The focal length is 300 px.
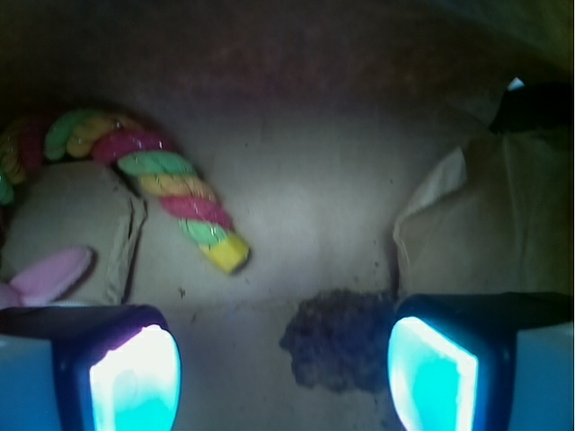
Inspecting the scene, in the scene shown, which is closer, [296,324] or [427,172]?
[296,324]

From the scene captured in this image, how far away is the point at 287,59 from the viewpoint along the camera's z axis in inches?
3.69

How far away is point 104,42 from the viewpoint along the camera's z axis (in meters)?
0.081

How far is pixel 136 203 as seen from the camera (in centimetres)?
11.2

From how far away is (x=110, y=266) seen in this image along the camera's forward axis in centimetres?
10.8

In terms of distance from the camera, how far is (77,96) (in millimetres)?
97

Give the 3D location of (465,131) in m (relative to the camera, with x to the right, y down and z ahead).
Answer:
(0.074, -0.034, 0.110)

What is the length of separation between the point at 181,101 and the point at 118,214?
0.048 m

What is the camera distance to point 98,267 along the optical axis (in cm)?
10.8

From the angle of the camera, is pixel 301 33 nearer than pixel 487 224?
Yes

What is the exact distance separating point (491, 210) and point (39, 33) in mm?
158

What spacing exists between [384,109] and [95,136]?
0.339 ft

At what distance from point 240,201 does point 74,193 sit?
0.065m

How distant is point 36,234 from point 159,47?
8.6 cm

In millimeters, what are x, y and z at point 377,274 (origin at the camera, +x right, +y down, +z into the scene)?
(40, 21, 112)

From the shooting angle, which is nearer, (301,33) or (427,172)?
(301,33)

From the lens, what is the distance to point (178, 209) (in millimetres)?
98

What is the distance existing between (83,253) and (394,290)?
0.117 m

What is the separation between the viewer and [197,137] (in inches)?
4.47

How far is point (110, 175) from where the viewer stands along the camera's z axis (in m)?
0.108

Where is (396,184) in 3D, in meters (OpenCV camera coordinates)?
(0.048, -0.014, 0.114)
